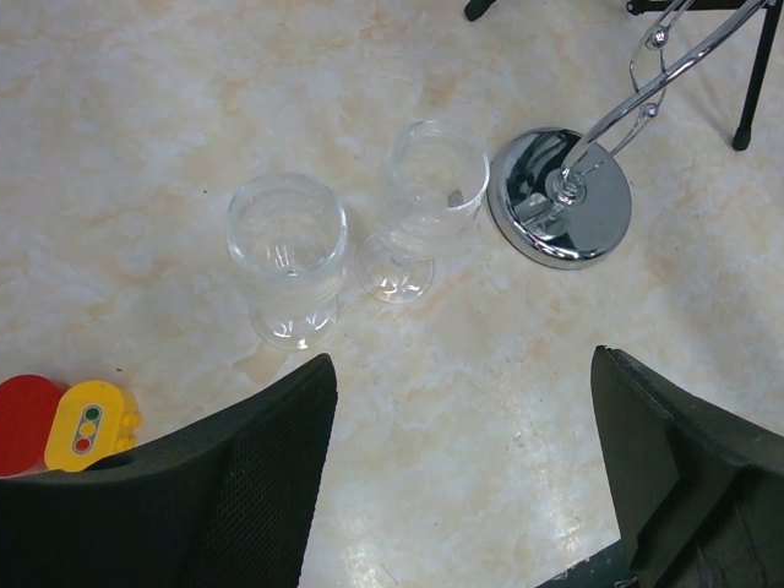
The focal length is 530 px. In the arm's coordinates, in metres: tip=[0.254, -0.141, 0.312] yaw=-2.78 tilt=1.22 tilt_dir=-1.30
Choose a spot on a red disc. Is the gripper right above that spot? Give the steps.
Red disc: pixel (9, 446)
Where the gripper would land: (373, 439)
Error right in the image ≈ -0.230 m
Error up in the image ≈ -0.014 m
Image right, in the arm's axes = (cos(yaw), sin(yaw)) = (cos(-2.78), sin(-2.78)) = (-0.935, -0.354)
Image up, in the arm's axes = (-sin(yaw), cos(yaw)) = (0.354, -0.935)
Move = error right × image right + error up × image up = -0.230 × (-0.935, -0.354) + (-0.014) × (0.354, -0.935) = (0.210, 0.095) m
Goal = tip + move = (0.254, -0.141) + (0.210, 0.095) = (0.464, -0.046) m
Length of the move = √(0.210² + 0.095²) = 0.230 m
Lined up (within 0.02 m)? 0.230 ≥ 0.02, so no
